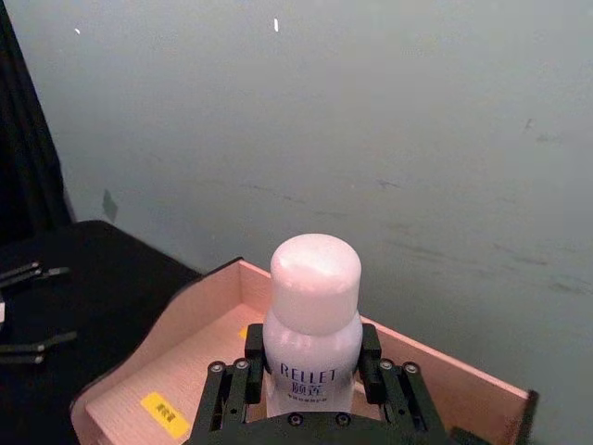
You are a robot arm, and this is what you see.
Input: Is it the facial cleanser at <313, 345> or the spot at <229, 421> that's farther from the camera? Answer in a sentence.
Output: My answer is the facial cleanser at <313, 345>.
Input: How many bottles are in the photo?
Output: There is one bottle in the photo.
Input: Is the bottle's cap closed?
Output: Yes, it's closed.
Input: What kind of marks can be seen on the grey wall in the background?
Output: The grey wall has dark scuffs and scratches on it.
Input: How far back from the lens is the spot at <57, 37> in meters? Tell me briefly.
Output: 0.650 meters or so.
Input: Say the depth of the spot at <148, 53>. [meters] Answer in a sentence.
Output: I'd estimate 0.506 meters.
